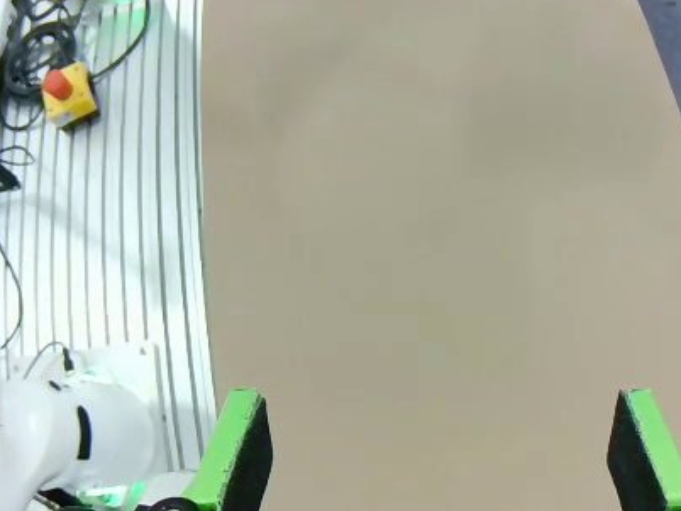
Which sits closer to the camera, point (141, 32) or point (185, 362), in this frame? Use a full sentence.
Comparing how far point (141, 32) and point (185, 362) are from the camera, the nearer is point (185, 362).
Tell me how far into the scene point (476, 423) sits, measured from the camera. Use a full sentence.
Along the camera's viewing axis, point (476, 423) is 60.4cm out.
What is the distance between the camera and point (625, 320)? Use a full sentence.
Seen from the camera, point (625, 320) lies at a depth of 61.8cm.
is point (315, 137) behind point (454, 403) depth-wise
yes
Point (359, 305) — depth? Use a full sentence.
From the viewpoint of this photo, point (359, 305) is 64.9cm away.
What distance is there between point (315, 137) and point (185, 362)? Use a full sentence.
distance from point (315, 137) to point (185, 362) is roughly 34.0cm
